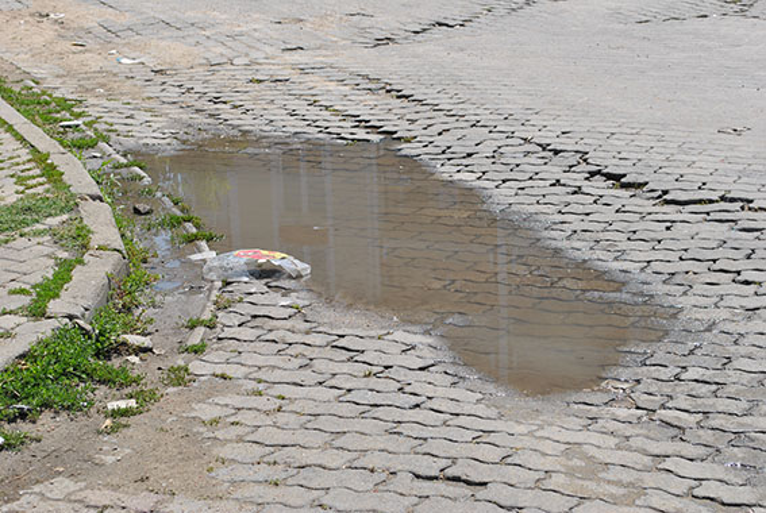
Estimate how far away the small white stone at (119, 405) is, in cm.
1021.1
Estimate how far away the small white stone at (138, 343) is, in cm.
1151.6
